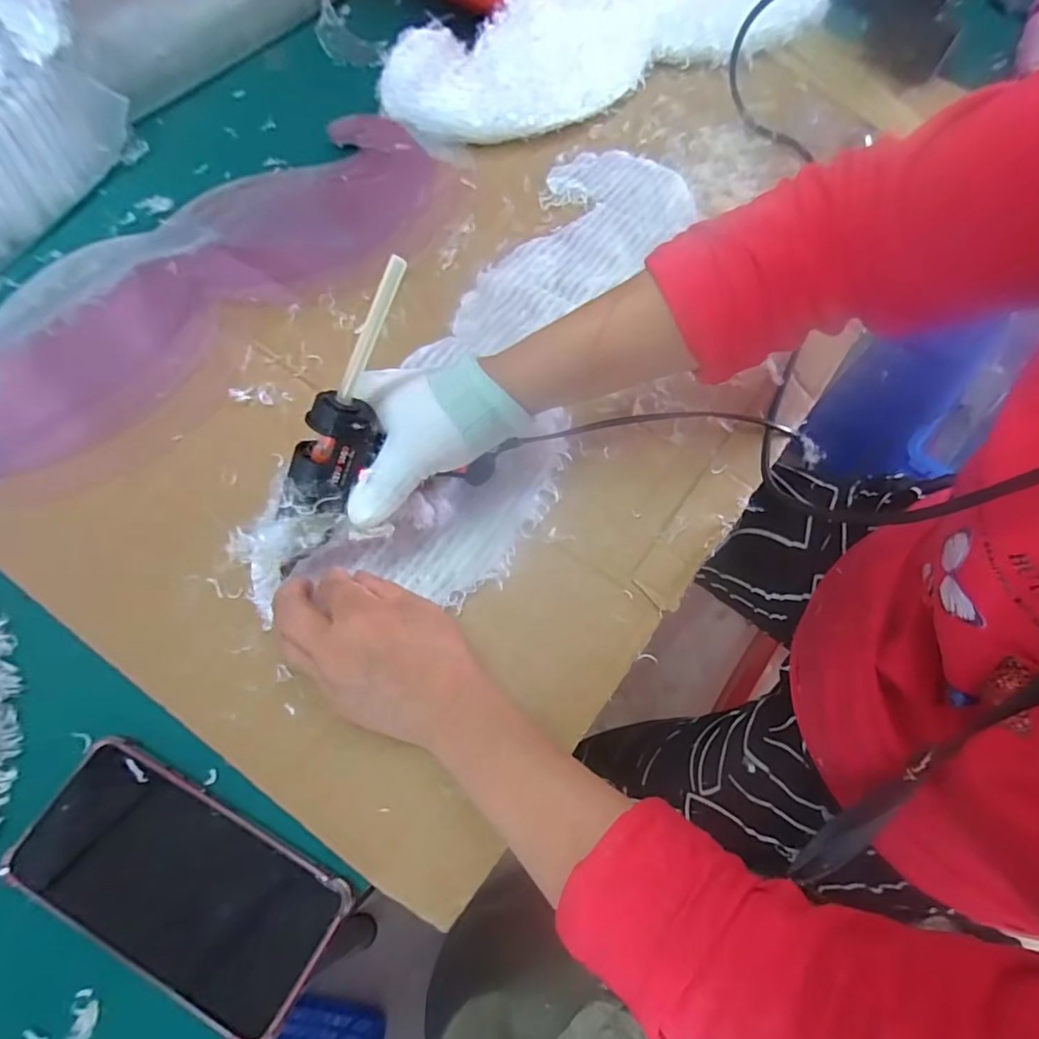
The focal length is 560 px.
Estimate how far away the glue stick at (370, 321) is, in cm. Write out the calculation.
Edges: (401, 256), (341, 402)
True size ≈ 7.4 cm
Size in the image = √((401 - 341)² + (402 - 256)²) = 158 px
Distance from the camera = focal length × true size / size in the image = 560 × 7.4 / 158 = 26.2 cm
